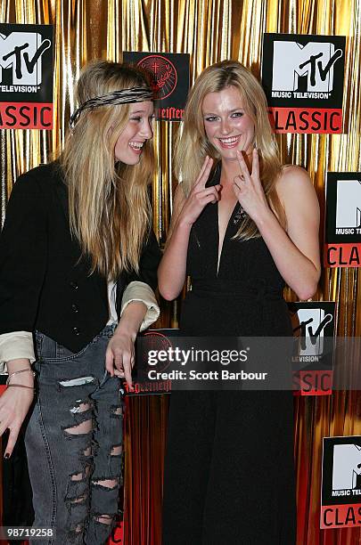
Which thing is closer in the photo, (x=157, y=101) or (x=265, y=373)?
(x=265, y=373)

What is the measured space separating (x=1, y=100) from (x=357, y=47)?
3.97 ft

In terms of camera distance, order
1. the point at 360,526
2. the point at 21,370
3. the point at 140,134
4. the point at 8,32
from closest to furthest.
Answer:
1. the point at 21,370
2. the point at 140,134
3. the point at 8,32
4. the point at 360,526

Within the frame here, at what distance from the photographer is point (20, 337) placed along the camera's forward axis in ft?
4.40

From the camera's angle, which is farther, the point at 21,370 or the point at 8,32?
the point at 8,32

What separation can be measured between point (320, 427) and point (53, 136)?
54.8 inches

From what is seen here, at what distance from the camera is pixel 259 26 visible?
2207 millimetres

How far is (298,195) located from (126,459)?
46.0 inches

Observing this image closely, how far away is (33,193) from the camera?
4.63 feet

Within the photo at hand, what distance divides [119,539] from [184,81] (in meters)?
1.61

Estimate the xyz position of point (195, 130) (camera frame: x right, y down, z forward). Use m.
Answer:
(0.04, -0.40, 1.86)

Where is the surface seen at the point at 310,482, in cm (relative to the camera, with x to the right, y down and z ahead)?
(48, 77, 243)

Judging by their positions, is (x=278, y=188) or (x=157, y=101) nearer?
(x=278, y=188)

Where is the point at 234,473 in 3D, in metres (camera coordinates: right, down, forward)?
(0.14, 0.51, 1.68)

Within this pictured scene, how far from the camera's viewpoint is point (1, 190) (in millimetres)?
2154

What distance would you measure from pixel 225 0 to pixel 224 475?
150 centimetres

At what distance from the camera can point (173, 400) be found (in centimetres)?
179

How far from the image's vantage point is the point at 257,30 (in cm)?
221

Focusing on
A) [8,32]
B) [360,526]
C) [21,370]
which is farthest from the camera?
[360,526]

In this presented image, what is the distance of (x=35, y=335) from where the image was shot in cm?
144

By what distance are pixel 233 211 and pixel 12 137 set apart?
824 mm

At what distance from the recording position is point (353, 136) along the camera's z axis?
2309 mm

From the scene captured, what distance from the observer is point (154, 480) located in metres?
2.35
